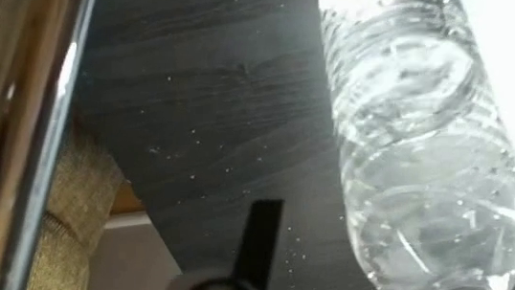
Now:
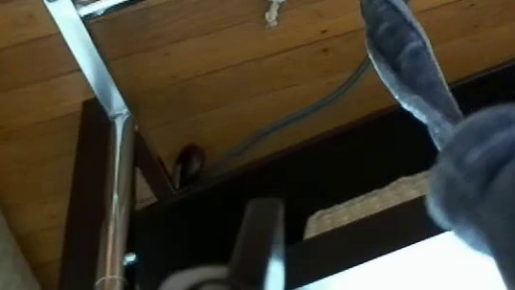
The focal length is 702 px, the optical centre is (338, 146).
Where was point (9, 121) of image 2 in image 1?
out of view
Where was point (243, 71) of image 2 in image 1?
out of view
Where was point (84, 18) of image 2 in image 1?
out of view
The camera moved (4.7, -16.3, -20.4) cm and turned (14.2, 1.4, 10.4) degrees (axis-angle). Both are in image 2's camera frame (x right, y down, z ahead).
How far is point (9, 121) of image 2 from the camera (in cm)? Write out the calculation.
Match in image 1: out of view, so can't triangulate
Estimated depth ≈ 86.7 cm
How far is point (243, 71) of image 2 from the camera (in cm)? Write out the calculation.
Match in image 1: out of view, so can't triangulate
Estimated depth ≈ 90.3 cm
